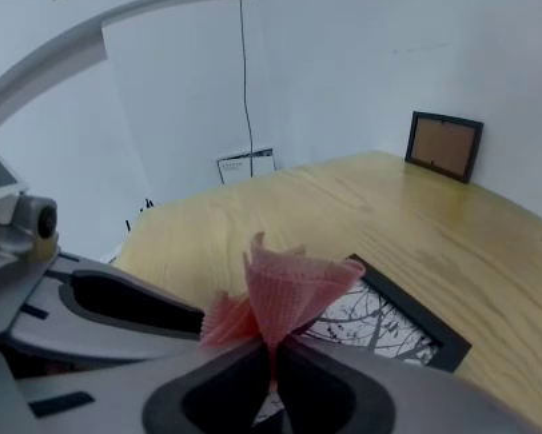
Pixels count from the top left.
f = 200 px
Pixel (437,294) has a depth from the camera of 126 millimetres.
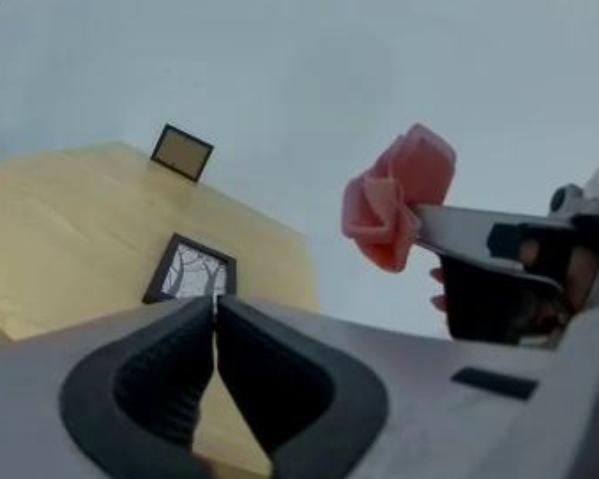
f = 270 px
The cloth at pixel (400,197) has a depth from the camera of 181 millimetres.
